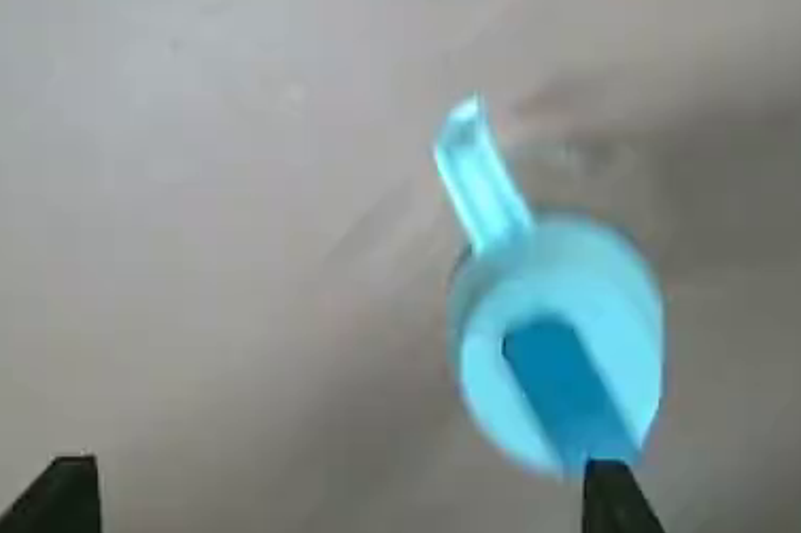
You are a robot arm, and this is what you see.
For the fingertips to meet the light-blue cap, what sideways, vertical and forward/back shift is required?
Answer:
You'd move 5.6cm to the right, 1.0cm up and 9.6cm forward.
